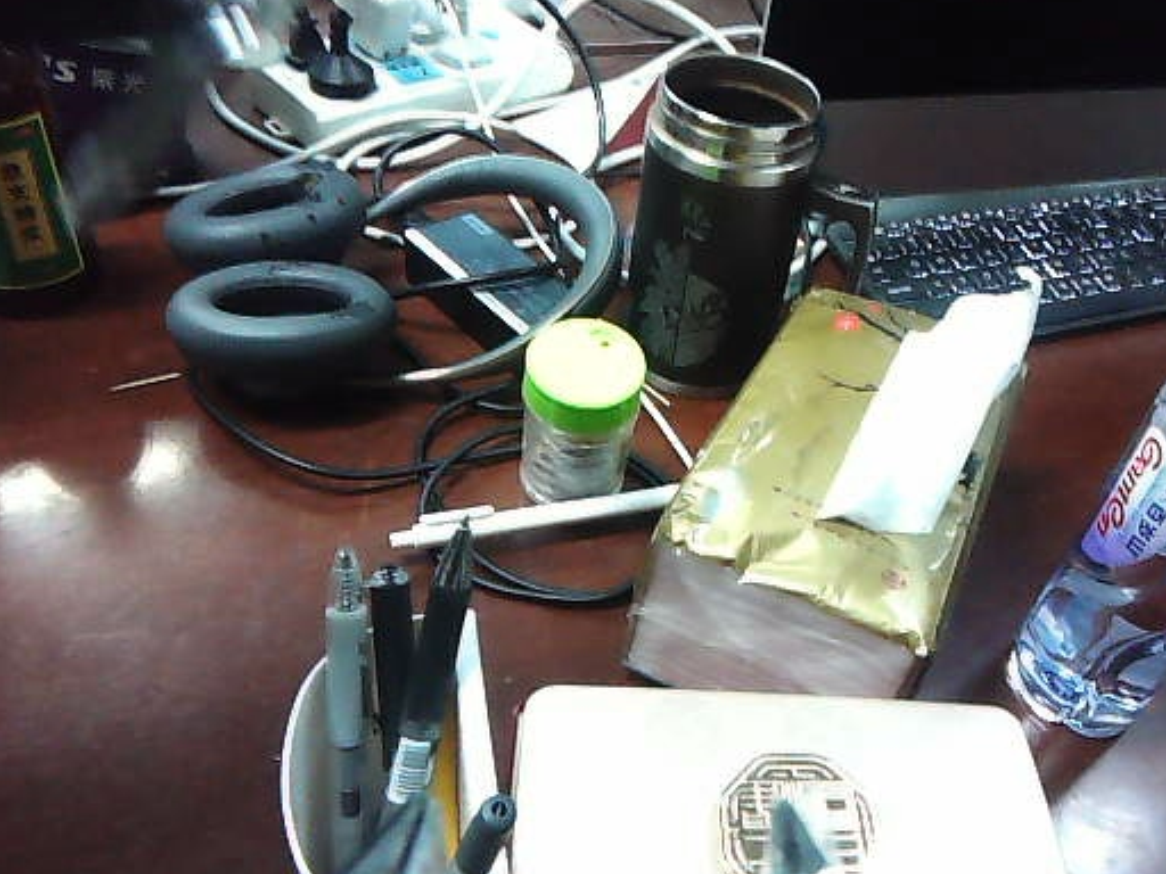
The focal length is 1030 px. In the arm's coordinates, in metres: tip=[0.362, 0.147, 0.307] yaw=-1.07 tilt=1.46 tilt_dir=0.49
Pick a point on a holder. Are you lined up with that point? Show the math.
Holder: at (315, 784)
Spot straight below the gripper: below the image
Offset right in the image ~ -0.079 m
Offset up in the image ~ 0.107 m
Image right, in the arm's axes = (cos(yaw), sin(yaw)) = (cos(-1.07), sin(-1.07)) = (0.480, -0.877)
Image up, in the arm's axes = (-sin(yaw), cos(yaw)) = (0.877, 0.480)
Move = offset right * image right + offset up * image up = -0.079 * (0.480, -0.877) + 0.107 * (0.877, 0.480) = (0.056, 0.121) m
Goal = tip + move = (0.362, 0.147) + (0.056, 0.121) = (0.418, 0.268) m
Distance to move = sqrt(0.056**2 + 0.121**2) = 0.133 m
Lined up (within 0.02 m)? 0.133 >= 0.02, so no
